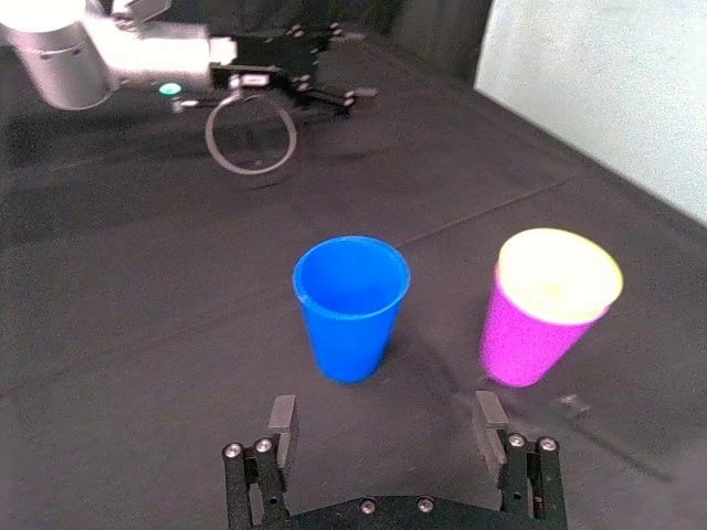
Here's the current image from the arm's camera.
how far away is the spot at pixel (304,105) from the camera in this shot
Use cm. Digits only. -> 40.7
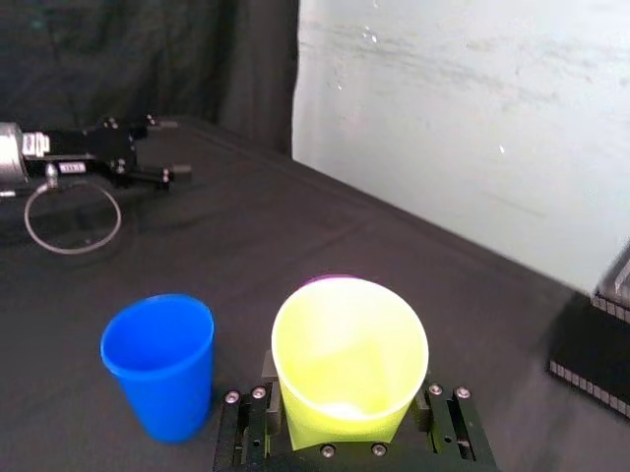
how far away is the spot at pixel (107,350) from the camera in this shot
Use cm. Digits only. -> 22.1
